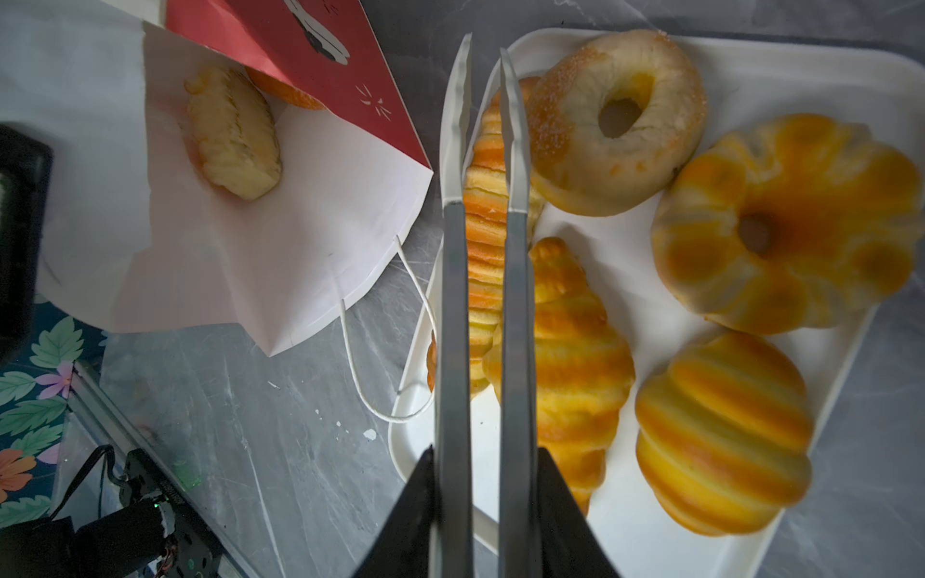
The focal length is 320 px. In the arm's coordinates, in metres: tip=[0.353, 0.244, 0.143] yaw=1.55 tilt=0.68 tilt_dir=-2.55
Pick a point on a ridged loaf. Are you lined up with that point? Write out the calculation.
Ridged loaf: pixel (482, 239)
Where the gripper would land if lowered straight down: (480, 464)
Error right in the picture ≈ -0.040 m
Error up in the picture ≈ 0.081 m
Picture right, in the arm's axes = (cos(yaw), sin(yaw)) = (cos(1.55), sin(1.55)) = (0.021, 1.000)
Picture up, in the arm's axes = (-sin(yaw), cos(yaw)) = (-1.000, 0.021)
Move = error right × picture right + error up × picture up = -0.040 × (0.021, 1.000) + 0.081 × (-1.000, 0.021) = (-0.082, -0.038) m
Goal = tip + move = (0.353, 0.244) + (-0.082, -0.038) = (0.271, 0.206) m
Length of the move = √((-0.082)² + (-0.038)²) = 0.090 m
Lined up (within 0.02 m)? 0.090 ≥ 0.02, so no
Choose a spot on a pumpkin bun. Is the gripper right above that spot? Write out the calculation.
Pumpkin bun: pixel (800, 201)
Where the gripper would land if lowered straight down: (480, 464)
Error right in the picture ≈ 0.106 m
Error up in the picture ≈ 0.083 m
Picture right, in the arm's axes = (cos(yaw), sin(yaw)) = (cos(1.55), sin(1.55)) = (0.021, 1.000)
Picture up, in the arm's axes = (-sin(yaw), cos(yaw)) = (-1.000, 0.021)
Move = error right × picture right + error up × picture up = 0.106 × (0.021, 1.000) + 0.083 × (-1.000, 0.021) = (-0.081, 0.108) m
Goal = tip + move = (0.353, 0.244) + (-0.081, 0.108) = (0.272, 0.352) m
Length of the move = √((-0.081)² + 0.108²) = 0.135 m
Lined up (within 0.02 m)? 0.135 ≥ 0.02, so no
